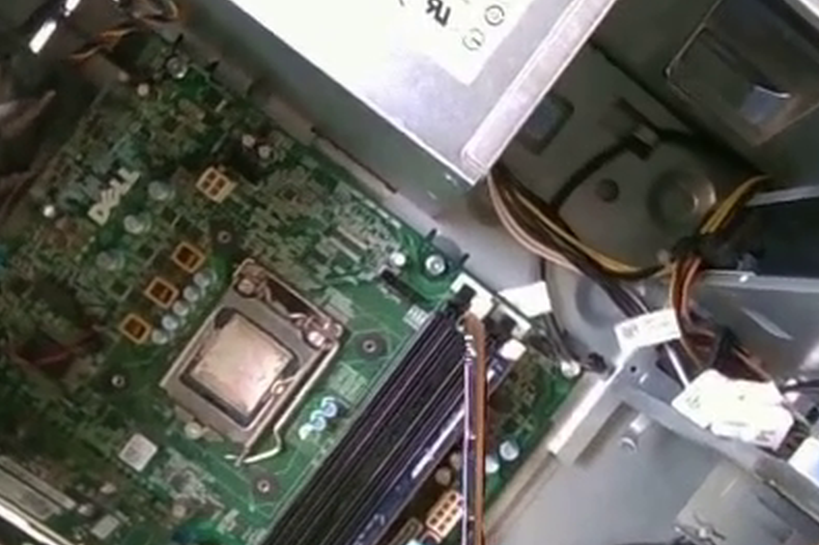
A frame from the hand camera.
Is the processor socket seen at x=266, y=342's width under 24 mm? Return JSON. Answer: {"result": false}
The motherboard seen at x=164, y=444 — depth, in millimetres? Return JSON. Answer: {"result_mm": 346}
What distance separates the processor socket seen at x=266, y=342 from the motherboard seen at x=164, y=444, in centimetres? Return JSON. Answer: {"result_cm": 6.2}
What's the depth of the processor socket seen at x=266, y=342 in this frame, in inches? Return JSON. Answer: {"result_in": 13.3}
